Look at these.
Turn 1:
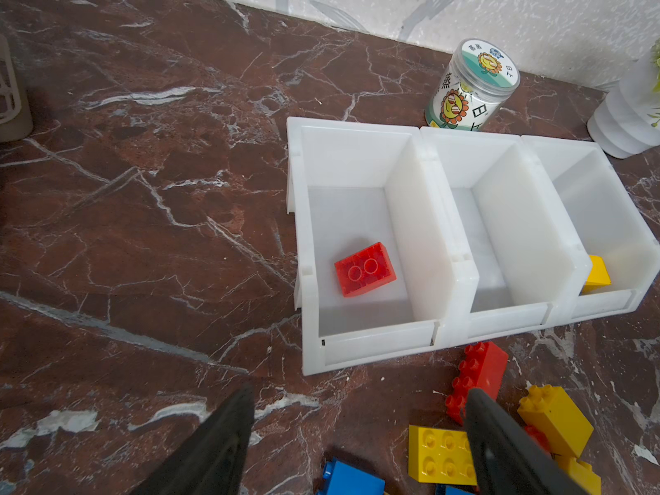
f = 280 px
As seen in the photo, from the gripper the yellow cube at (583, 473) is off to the right.
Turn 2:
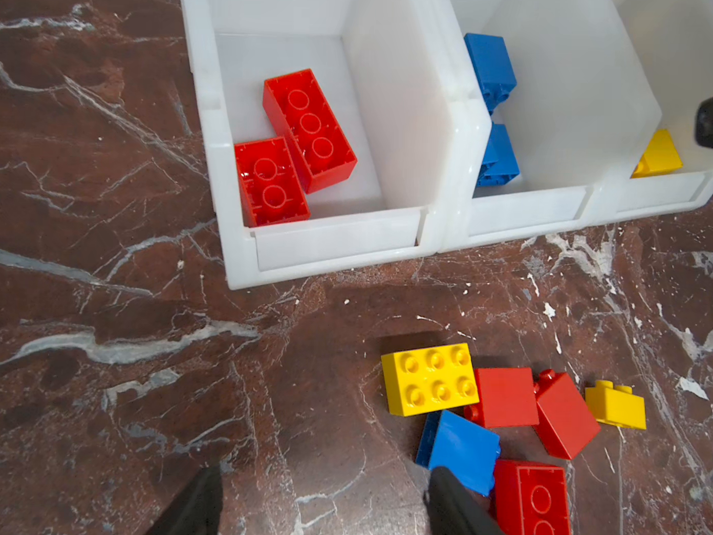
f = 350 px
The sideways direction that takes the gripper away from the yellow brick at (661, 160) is left.
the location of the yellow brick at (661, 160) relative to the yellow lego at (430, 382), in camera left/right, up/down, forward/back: 8 inches right, 6 inches up and 3 inches forward
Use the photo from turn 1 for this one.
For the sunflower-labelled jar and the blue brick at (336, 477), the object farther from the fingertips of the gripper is the sunflower-labelled jar.
